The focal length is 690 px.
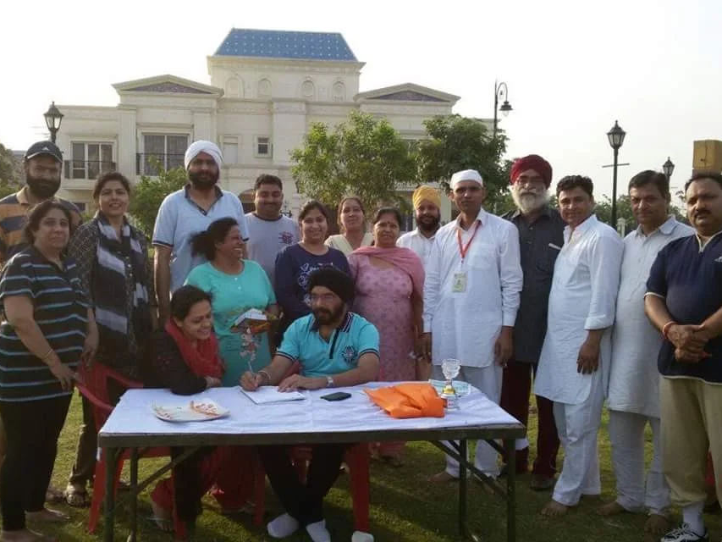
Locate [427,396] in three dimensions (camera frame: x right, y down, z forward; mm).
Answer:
(341, 652, 3579)

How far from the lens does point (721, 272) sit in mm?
3743

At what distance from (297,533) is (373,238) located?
233cm

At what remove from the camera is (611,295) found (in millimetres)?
4374

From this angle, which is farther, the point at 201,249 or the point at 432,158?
the point at 432,158

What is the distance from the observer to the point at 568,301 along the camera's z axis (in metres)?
4.56

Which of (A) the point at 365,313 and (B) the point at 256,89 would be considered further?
(B) the point at 256,89

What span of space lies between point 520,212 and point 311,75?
119 ft

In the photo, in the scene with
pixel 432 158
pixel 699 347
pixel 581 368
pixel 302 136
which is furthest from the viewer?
pixel 302 136

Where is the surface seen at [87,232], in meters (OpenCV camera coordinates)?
(-1.72, -0.24, 4.22)

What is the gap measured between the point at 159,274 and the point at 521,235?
2668 mm

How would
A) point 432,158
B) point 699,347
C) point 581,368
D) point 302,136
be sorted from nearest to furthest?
point 699,347
point 581,368
point 432,158
point 302,136

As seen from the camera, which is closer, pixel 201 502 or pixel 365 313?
pixel 201 502

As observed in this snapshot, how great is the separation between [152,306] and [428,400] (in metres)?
2.12

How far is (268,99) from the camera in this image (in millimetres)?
34773

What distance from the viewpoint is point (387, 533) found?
163 inches

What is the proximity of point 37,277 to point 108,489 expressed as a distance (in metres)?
1.22

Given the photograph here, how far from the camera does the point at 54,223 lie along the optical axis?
368cm

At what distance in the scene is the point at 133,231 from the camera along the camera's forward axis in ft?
14.9

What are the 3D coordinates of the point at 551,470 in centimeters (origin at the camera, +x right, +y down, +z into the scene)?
(138, 144, 504)

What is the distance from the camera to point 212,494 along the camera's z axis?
4.55 metres

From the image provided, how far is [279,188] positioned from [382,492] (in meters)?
2.40

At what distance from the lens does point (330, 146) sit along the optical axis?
82.6ft
